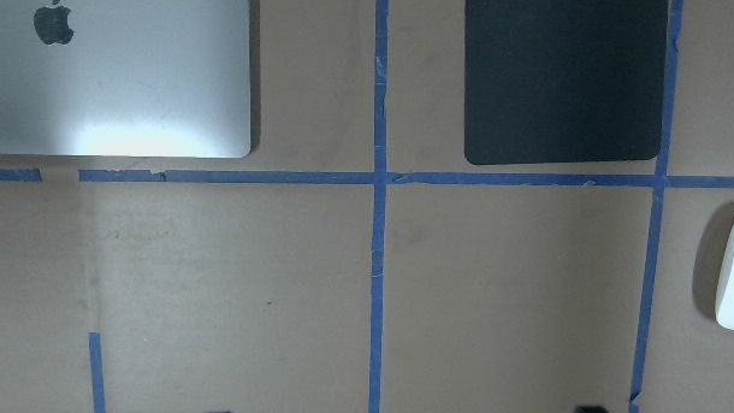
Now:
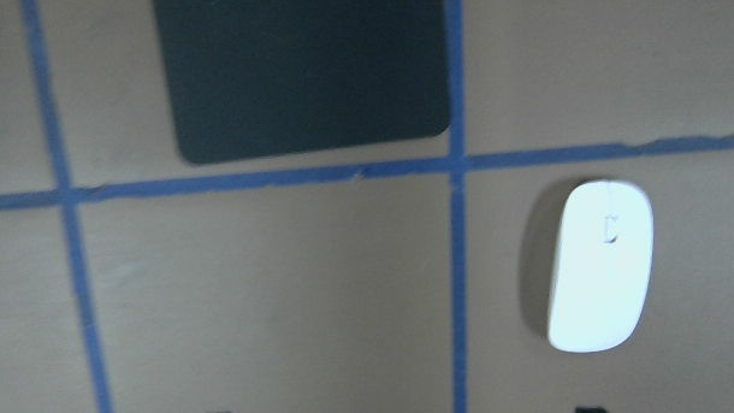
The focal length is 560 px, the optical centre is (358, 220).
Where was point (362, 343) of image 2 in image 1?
[572, 310]
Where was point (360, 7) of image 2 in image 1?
[608, 65]
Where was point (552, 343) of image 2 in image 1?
[720, 323]
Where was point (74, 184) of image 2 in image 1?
[387, 170]
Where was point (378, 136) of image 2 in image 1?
[607, 155]
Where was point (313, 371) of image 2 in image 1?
[532, 328]
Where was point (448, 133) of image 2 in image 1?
[656, 158]
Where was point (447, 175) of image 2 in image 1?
[651, 188]
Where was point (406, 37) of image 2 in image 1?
[636, 88]
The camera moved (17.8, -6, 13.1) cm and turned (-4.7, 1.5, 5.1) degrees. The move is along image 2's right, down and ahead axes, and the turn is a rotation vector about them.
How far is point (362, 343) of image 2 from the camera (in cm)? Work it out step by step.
Match in image 1: (572, 310)
Lens distortion: small
Corrected for the turn = (572, 310) rotated by (4.7, -1.5, -5.1) degrees = (559, 244)
Shift in x = 559 − 362 = 197 px
Pixels from centre = 559 − 358 = 201 px
Depth = (focal length × move right − pixels from centre × move ahead) ÷ shift = (560 × 17.8 − 201 × 13.1) ÷ 197 = (9968 − 2633.1) ÷ 197 = 7334.9 ÷ 197 = 37.2 cm
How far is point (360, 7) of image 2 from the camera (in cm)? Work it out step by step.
Match in image 1: (608, 65)
Lens distortion: small
Corrected for the turn = (608, 65) rotated by (4.7, -1.5, -5.1) degrees = (580, -5)
Shift in x = 580 − 360 = 220 px
Pixels from centre = 580 − 358 = 222 px
Depth = (focal length × move right − pixels from centre × move ahead) ÷ shift = (560 × 17.8 − 222 × 13.1) ÷ 220 = (9968 − 2908.2) ÷ 220 = 7059.8 ÷ 220 = 32.1 cm
